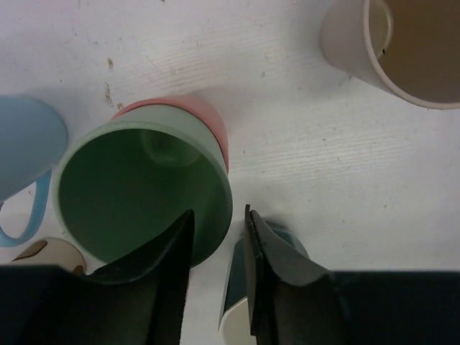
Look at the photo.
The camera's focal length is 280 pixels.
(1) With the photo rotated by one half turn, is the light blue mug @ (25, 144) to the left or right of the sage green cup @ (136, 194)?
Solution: right
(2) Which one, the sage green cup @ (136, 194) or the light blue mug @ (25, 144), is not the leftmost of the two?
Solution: the sage green cup
